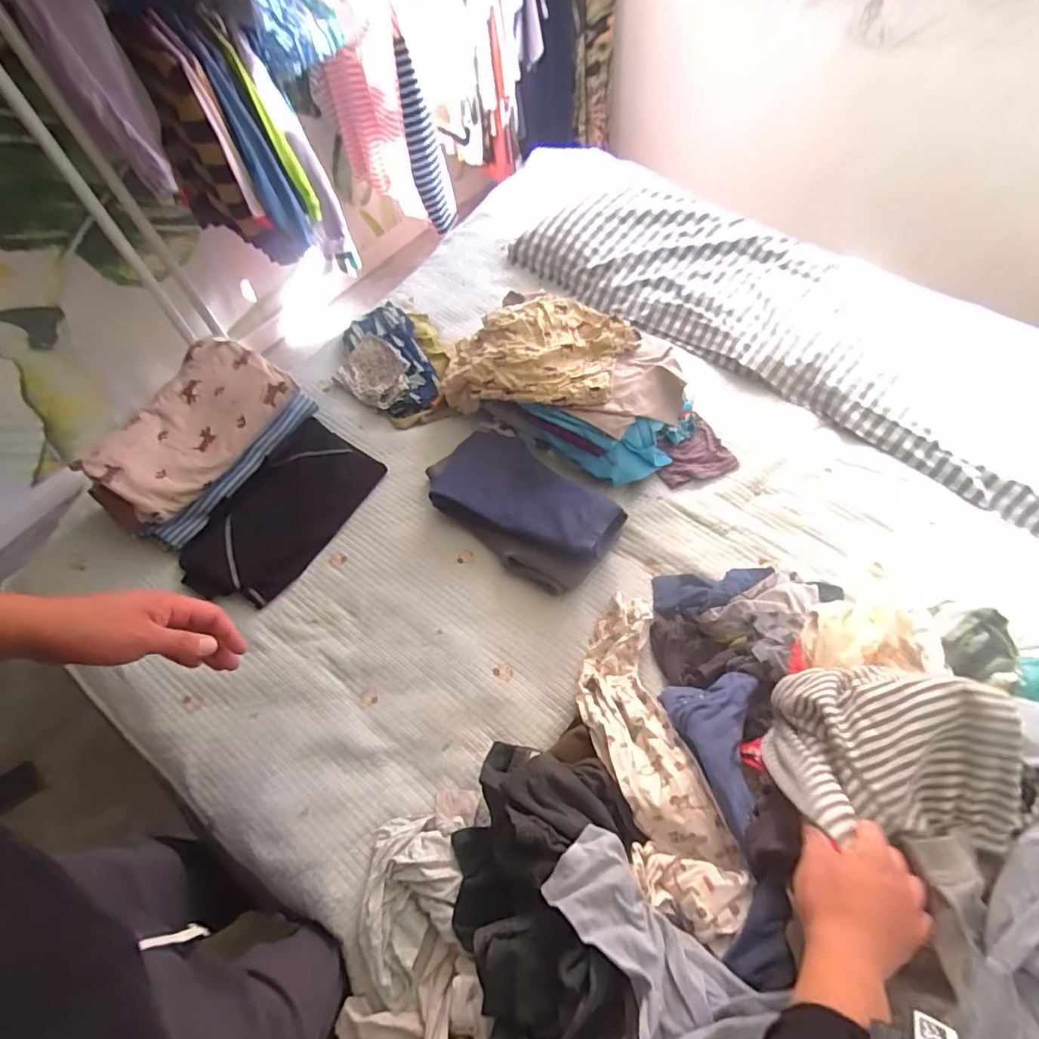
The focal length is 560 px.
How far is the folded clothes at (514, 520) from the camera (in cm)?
104.4
